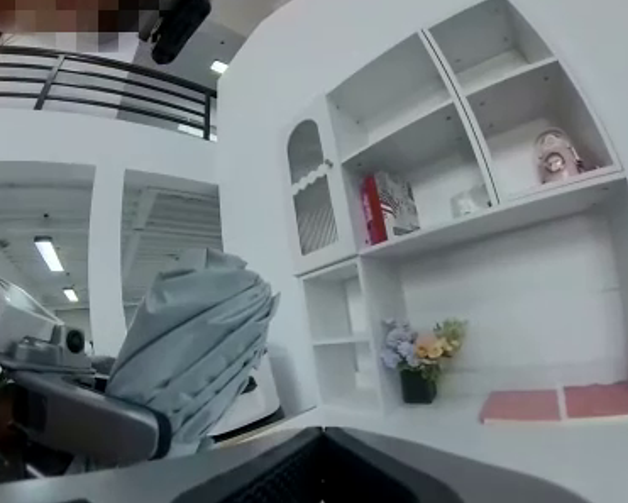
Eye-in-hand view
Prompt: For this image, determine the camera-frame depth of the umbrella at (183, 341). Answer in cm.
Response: 11.4cm

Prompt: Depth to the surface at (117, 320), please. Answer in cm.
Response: 131.4cm

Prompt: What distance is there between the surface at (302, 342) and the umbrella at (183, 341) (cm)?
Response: 118.0cm

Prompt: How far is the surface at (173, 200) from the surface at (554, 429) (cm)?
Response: 280.0cm

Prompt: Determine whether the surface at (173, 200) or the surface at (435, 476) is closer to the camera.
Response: the surface at (435, 476)

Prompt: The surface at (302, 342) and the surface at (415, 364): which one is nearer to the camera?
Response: the surface at (415, 364)

